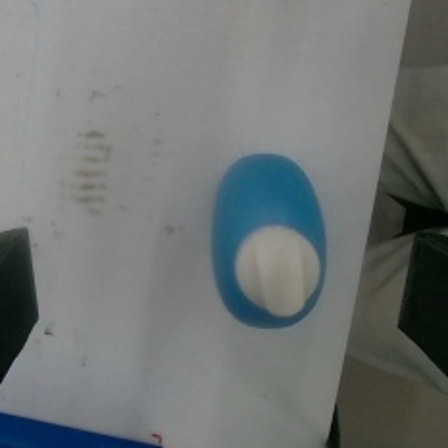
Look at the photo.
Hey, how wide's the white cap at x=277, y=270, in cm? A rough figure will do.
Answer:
3 centimetres
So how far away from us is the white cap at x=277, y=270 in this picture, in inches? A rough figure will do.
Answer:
6 inches
